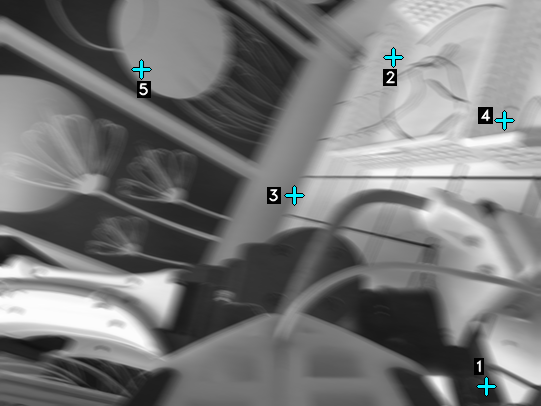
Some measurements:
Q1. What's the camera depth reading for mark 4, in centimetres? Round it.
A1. Roughly 39 centimetres.

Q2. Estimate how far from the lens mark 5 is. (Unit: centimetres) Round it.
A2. Roughly 74 centimetres.

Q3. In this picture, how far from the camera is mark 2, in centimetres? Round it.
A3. Roughly 65 centimetres.

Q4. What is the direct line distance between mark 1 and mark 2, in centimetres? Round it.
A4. Roughly 61 centimetres.

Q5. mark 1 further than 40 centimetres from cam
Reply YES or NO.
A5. NO.

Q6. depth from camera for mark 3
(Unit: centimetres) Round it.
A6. Roughly 89 centimetres.

